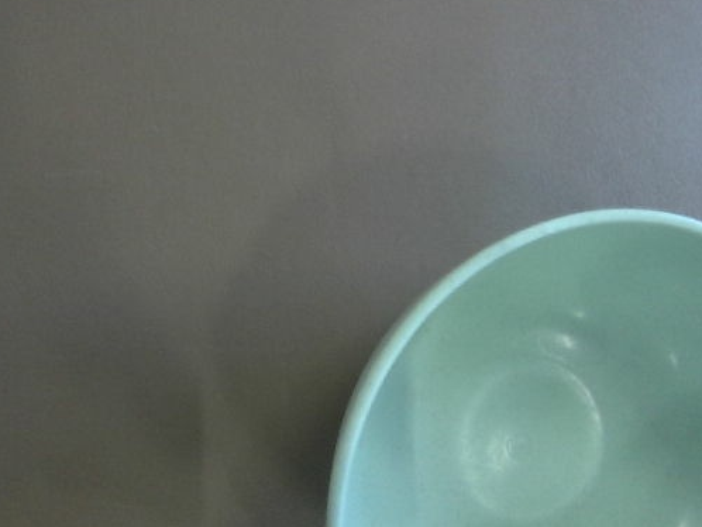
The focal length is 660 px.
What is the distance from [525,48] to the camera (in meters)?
0.198

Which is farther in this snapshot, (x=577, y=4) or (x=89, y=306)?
(x=577, y=4)

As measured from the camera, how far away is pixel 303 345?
0.187 meters

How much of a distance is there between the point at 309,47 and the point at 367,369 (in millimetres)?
100

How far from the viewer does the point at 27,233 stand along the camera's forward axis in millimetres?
174

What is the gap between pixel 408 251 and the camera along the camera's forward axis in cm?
19.2

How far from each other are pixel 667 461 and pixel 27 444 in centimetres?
17.5

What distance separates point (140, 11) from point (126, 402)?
0.107 metres

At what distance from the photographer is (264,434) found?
0.607 ft

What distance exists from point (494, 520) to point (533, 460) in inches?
0.79

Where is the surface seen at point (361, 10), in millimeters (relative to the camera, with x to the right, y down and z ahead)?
(3, -74, 189)

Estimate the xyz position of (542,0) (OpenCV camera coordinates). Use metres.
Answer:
(0.059, -0.081, 0.199)

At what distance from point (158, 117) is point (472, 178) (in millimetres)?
92

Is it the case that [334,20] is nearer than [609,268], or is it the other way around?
[609,268]

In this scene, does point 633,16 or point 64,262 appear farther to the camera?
point 633,16

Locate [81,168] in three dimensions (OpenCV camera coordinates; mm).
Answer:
(-73, -26, 176)

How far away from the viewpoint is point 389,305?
19.1 centimetres

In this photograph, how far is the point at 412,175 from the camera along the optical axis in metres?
0.192

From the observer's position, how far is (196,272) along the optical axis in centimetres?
18.1

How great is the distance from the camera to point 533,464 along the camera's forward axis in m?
0.188

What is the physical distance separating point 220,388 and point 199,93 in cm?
8.2
